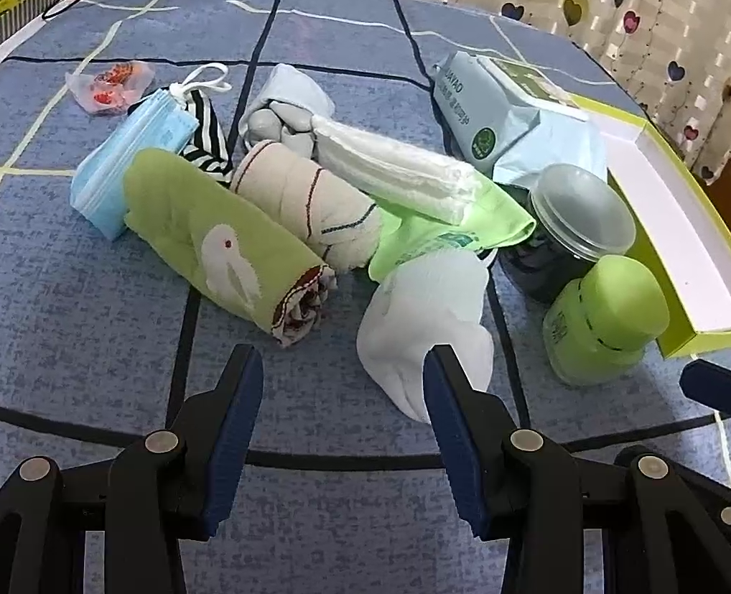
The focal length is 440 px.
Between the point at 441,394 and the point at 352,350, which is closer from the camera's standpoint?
the point at 441,394

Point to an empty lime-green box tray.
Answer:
[701,330]

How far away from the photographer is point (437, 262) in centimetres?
19.1

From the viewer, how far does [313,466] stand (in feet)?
0.58

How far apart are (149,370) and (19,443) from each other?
0.07 meters

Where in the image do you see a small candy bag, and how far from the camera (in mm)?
[113, 90], 260 mm

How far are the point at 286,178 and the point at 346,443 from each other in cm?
12.8

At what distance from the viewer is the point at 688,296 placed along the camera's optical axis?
29.7cm

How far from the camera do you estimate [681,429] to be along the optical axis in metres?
0.22

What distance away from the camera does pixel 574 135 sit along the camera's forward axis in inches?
10.46

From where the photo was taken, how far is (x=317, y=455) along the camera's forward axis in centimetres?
18.0

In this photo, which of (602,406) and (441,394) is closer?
(441,394)

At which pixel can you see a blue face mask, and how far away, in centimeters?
(106, 167), 19.6 centimeters

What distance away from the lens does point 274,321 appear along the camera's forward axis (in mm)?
174

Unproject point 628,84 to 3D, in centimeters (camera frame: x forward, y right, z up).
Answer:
(79.4, 61.4, 46.0)

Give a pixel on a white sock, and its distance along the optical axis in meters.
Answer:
(429, 323), 0.179 meters

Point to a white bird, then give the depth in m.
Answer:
(227,251), 0.173 m

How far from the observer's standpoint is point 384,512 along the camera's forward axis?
0.560 ft

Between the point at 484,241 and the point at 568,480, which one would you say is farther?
the point at 484,241

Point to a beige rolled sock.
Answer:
[310,205]

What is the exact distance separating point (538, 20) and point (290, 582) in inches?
34.50

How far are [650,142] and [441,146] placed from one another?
29.2cm

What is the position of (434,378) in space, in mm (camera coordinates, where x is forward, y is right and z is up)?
(113, 18, -21)
